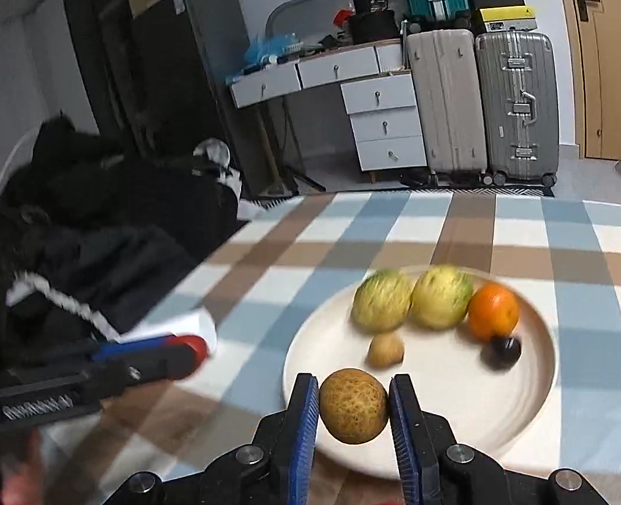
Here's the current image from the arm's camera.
please estimate depth for the point at (204, 181)
1) 0.82 m
2) 0.52 m
1
Which of the point at (336, 456) or the point at (607, 122) is the shorter distance from the camera?
1) the point at (607, 122)
2) the point at (336, 456)
2
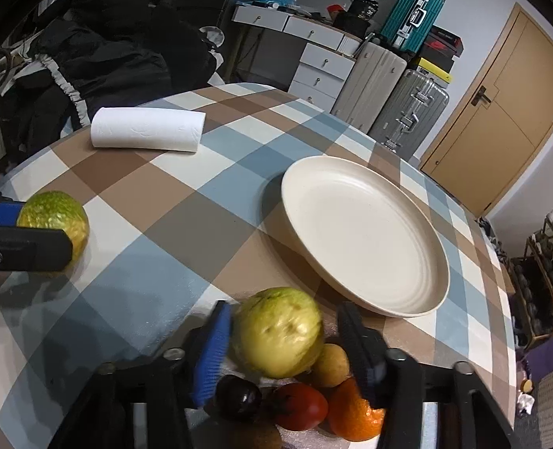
please estimate depth for the point at (372, 184)
1) 0.47 m
2) 0.28 m
3) 0.79 m
2
Which of the point at (445, 152) or the point at (253, 339) is the shorter distance from the camera?
1) the point at (253, 339)
2) the point at (445, 152)
1
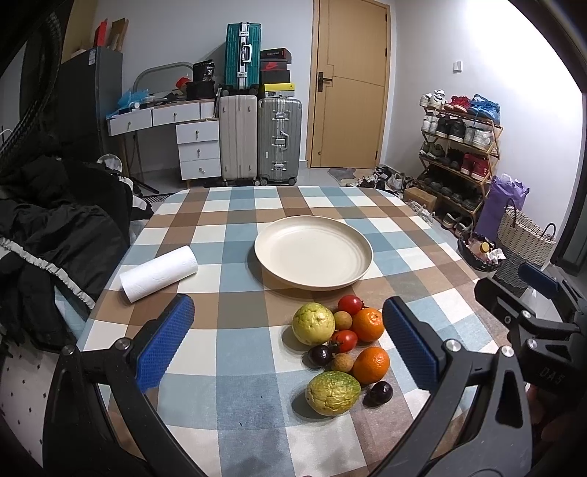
please estimate depth for the point at (434, 158)
1) 0.65 m
2) 3.00 m
3) 1.40 m
3
Which of the point at (153, 369) or the point at (419, 312) is the shorter distance from the camera?
1) the point at (153, 369)
2) the point at (419, 312)
1
